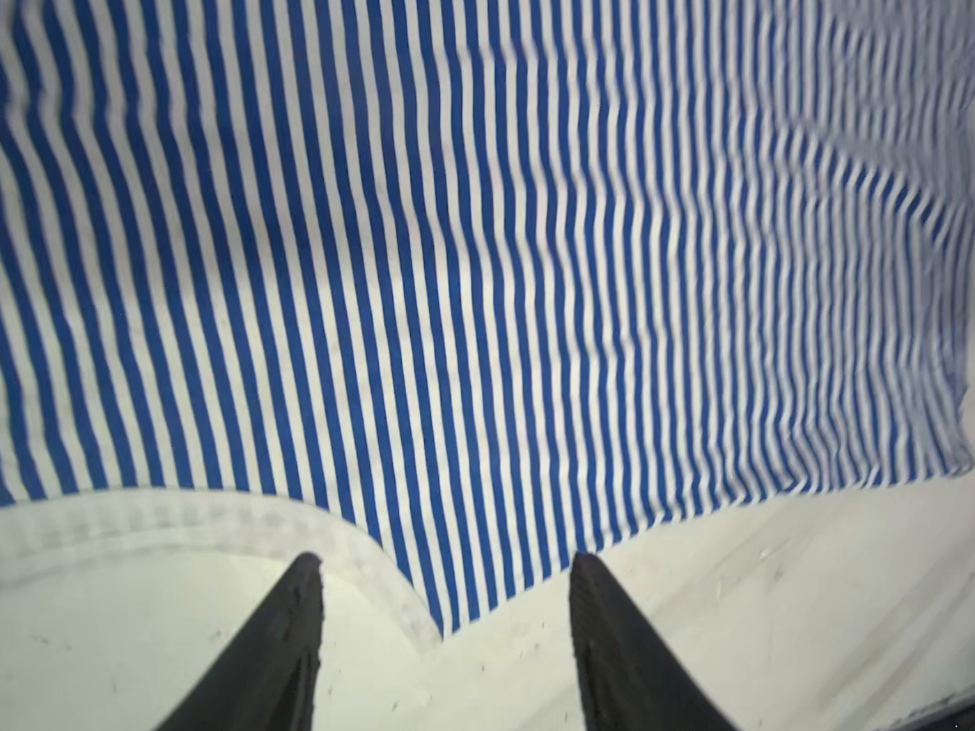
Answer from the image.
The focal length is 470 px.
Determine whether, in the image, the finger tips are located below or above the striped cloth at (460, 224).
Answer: below
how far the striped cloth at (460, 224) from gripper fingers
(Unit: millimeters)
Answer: 138
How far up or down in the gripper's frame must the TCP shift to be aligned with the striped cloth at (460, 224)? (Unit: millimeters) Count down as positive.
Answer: -30
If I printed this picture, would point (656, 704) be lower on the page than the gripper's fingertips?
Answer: yes
